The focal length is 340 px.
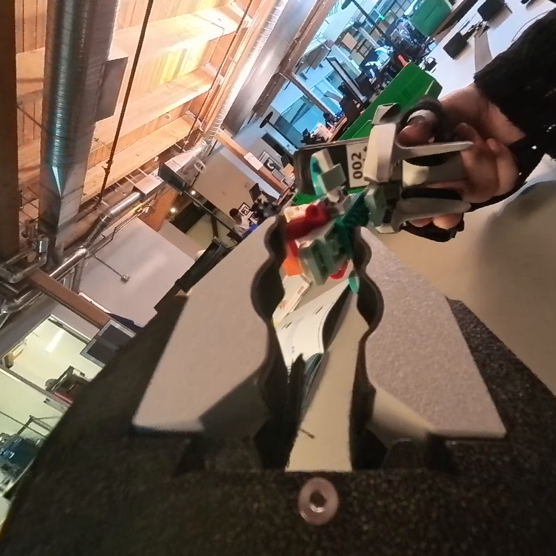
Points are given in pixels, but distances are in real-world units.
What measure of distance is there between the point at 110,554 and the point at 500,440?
63mm

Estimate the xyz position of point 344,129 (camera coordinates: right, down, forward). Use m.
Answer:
(0.949, -2.067, 4.595)

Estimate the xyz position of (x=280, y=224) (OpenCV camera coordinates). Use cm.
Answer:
(0.2, -2.0, 12.8)

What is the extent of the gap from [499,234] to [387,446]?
0.223 m

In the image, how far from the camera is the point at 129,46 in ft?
13.056

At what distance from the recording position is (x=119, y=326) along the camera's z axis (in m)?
2.161

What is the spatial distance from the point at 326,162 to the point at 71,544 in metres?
0.131

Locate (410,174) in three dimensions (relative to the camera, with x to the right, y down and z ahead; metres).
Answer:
(0.101, -0.078, 0.243)

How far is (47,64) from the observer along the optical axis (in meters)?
2.792

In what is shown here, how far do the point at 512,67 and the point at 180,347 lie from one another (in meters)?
0.276

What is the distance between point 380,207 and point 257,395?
12.0cm

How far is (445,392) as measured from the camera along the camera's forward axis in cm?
6.7

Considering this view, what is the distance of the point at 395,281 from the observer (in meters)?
0.098

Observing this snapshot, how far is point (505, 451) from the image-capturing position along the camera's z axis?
0.057 m

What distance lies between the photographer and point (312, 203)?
5.59 inches

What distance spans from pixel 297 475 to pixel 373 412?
0.024m

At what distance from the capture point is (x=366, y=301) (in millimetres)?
99

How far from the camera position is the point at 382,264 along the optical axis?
0.346 ft
